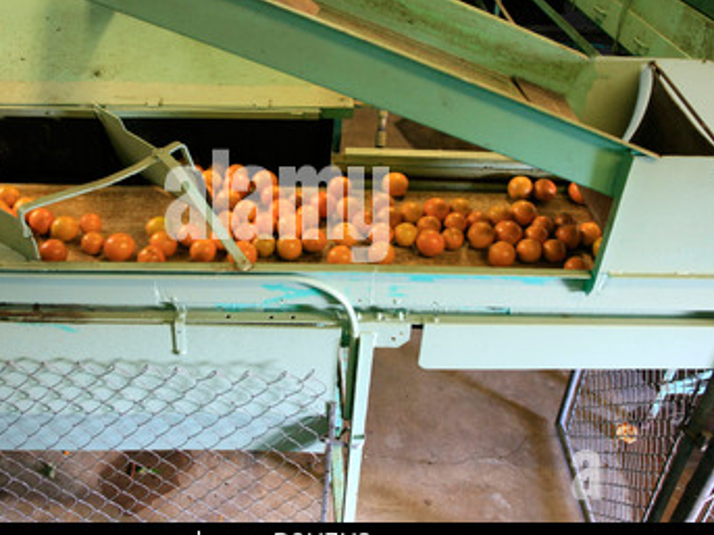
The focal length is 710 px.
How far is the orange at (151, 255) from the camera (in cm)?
292.2
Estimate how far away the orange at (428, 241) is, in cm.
298.4
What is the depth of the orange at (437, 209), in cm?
316.6
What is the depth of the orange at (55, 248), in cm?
286.7
